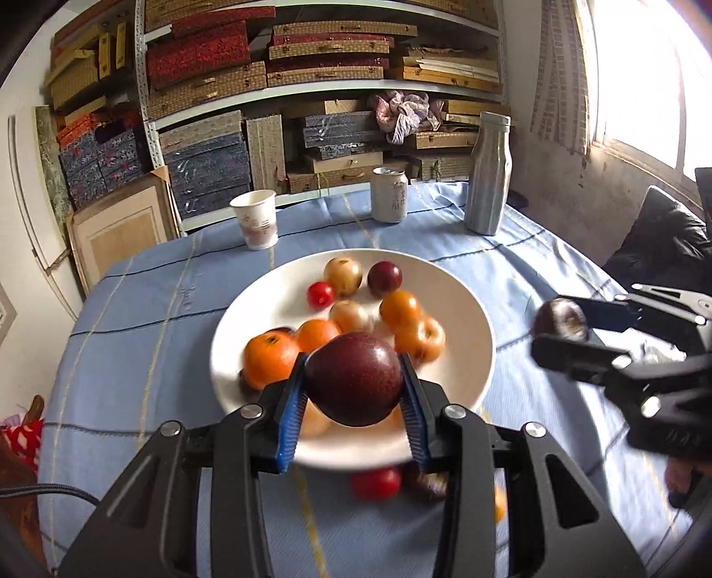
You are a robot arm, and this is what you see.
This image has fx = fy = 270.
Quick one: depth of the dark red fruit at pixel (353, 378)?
Its depth is about 3.7 inches.
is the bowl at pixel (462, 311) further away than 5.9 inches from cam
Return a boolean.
true
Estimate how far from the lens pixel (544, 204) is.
I'd estimate 49.1 inches.
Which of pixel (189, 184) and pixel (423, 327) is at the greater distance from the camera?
I'd go with pixel (189, 184).
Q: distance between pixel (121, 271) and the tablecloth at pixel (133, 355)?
Somewhere around 10.7 inches.
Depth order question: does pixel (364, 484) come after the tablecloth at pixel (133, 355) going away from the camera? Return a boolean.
false
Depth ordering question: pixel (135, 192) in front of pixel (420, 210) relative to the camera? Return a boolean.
false
